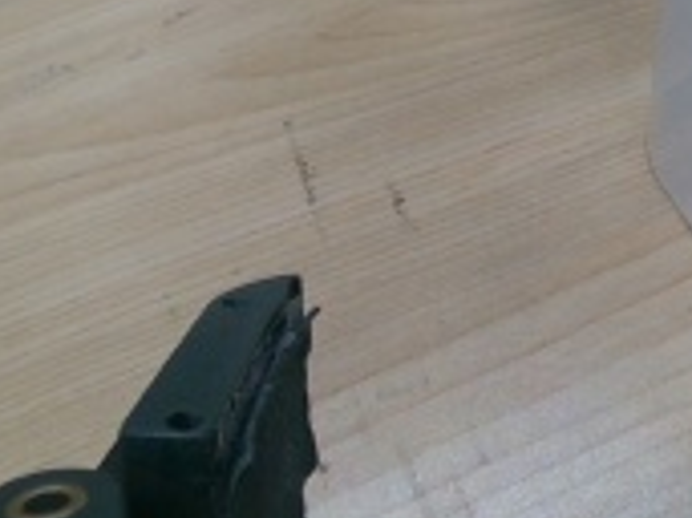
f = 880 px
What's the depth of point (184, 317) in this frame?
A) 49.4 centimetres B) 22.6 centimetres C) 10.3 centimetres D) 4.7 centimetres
B
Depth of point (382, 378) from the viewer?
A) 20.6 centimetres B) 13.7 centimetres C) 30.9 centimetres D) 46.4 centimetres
A
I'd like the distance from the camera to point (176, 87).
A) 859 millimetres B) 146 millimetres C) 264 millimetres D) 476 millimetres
C
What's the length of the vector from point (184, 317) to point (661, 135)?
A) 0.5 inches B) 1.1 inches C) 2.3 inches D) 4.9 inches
D
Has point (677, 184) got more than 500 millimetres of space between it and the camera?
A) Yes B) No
B
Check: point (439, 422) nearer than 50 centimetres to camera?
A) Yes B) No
A
